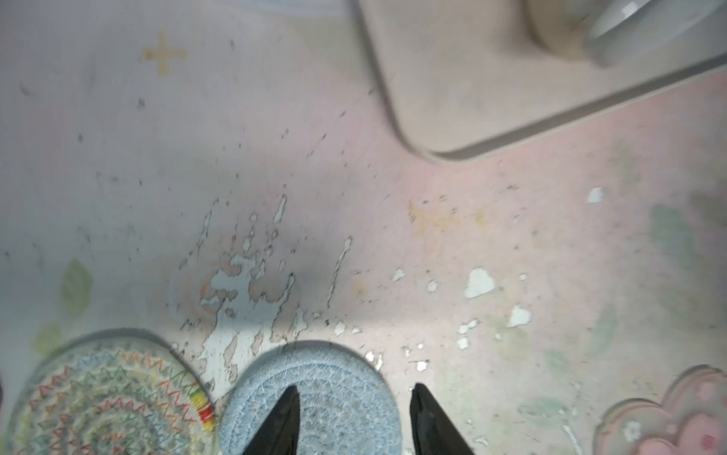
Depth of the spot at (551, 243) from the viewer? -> About 0.170 meters.
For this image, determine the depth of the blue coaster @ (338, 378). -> I'd estimate 0.155 meters.
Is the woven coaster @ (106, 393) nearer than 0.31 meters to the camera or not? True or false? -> true
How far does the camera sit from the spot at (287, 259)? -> About 0.153 meters.
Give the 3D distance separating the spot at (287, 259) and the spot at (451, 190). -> It's about 0.111 meters.
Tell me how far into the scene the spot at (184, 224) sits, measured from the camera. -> 0.147 meters from the camera.
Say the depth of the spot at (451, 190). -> The depth is 0.163 meters.
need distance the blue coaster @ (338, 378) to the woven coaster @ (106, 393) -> That's roughly 0.128 meters.
